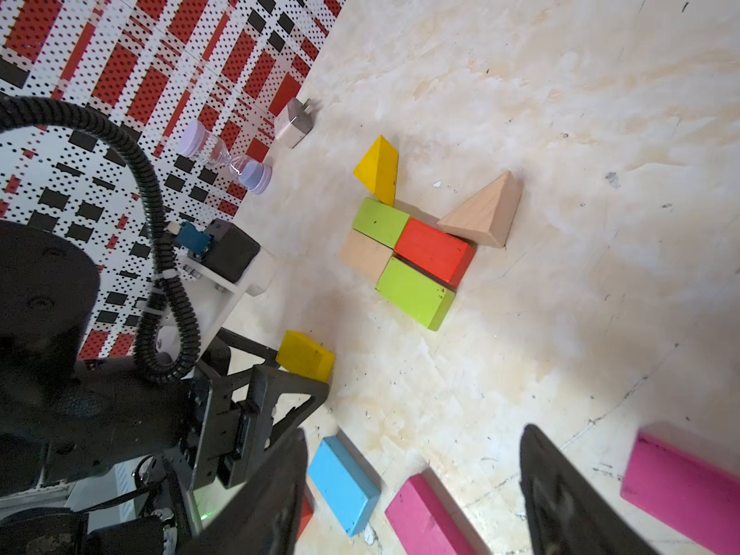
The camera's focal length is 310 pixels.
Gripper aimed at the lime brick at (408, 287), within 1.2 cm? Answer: No.
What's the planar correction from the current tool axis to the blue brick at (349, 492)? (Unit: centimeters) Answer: left: 4.0, then down: 13.7
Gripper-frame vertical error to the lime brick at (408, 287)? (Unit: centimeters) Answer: down: 2.6
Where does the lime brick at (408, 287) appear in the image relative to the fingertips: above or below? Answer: Above.
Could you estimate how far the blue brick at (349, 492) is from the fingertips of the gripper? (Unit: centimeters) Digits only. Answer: 15.8
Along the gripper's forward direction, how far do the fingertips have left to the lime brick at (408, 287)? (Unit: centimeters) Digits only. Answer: 14.3
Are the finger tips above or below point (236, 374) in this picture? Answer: Below.
